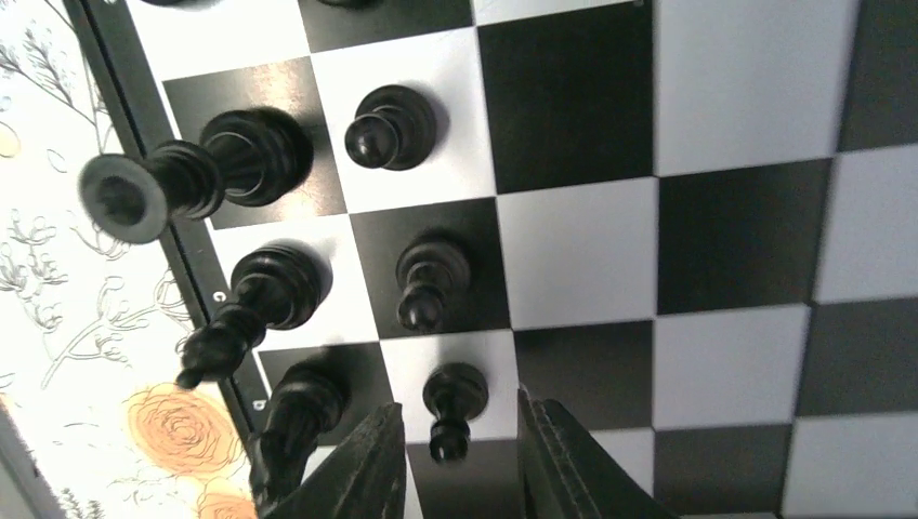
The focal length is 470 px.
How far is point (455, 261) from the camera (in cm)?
9.6
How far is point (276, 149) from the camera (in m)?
0.09
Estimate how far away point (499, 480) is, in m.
0.12
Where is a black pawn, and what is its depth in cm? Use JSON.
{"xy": [457, 384], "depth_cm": 10.8}
